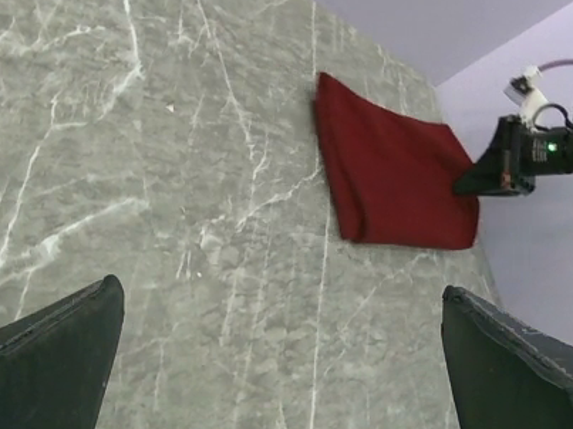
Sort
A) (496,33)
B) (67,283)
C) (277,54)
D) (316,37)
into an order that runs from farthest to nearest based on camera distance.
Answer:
(496,33), (316,37), (277,54), (67,283)

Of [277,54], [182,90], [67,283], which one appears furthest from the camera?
[277,54]

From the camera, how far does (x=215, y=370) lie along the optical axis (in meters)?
0.426

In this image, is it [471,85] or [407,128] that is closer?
[407,128]

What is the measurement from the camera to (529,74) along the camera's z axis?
0.715 metres

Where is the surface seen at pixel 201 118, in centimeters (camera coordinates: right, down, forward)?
(-8.0, -9.0, 53.1)

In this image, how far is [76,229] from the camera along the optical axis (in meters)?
0.391

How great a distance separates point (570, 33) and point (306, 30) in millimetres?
456

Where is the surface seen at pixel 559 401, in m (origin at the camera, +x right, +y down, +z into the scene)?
(0.040, 0.027, 0.079)

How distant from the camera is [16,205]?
367 millimetres

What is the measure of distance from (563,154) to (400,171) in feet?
0.660

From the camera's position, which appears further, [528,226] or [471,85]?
[471,85]

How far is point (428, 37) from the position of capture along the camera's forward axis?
0.934m

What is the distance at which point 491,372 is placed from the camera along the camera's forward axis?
0.353ft

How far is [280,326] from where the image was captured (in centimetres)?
49.6

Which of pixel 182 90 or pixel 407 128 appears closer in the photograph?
pixel 182 90

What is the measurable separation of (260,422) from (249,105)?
1.061 ft

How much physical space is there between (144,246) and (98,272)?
0.149 feet

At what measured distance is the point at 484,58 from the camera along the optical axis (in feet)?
3.273

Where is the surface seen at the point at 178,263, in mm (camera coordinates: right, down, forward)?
(-85, 39, 443)

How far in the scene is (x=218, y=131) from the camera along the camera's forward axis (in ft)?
1.780

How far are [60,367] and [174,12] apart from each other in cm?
51.8

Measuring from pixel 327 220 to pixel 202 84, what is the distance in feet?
0.641
